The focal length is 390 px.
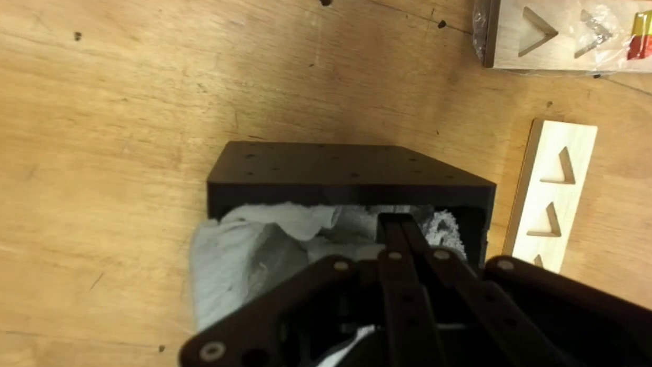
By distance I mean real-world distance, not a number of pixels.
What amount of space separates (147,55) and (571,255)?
1.312 feet

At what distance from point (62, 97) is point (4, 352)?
202 mm

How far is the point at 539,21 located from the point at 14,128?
14.94 inches

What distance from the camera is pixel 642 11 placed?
29.9 centimetres

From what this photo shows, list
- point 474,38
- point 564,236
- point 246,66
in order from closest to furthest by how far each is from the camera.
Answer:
point 246,66
point 474,38
point 564,236

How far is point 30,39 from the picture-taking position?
25.0cm

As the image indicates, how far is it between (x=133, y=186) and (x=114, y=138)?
0.04 meters

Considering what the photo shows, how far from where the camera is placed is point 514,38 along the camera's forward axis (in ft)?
0.95

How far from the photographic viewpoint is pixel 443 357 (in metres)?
0.07

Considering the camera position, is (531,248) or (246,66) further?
(531,248)

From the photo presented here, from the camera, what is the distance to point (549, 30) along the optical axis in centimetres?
29.4

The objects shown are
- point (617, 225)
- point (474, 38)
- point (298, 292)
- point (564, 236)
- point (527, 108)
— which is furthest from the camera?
point (617, 225)

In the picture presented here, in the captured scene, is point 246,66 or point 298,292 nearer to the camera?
point 298,292

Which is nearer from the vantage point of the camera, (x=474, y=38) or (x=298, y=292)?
(x=298, y=292)

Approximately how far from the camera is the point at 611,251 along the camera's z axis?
14.67 inches

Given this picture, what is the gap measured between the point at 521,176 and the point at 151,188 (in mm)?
301

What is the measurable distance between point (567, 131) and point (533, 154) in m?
0.03

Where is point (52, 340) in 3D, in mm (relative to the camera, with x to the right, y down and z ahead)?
(-212, 122, 300)

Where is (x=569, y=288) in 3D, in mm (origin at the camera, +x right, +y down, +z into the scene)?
(69, 30, 108)

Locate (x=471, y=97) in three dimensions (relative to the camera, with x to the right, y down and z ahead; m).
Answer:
(0.117, -0.069, 0.310)

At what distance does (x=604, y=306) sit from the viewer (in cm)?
10.0

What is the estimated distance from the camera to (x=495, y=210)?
0.34 m

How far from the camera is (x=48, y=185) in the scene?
273mm
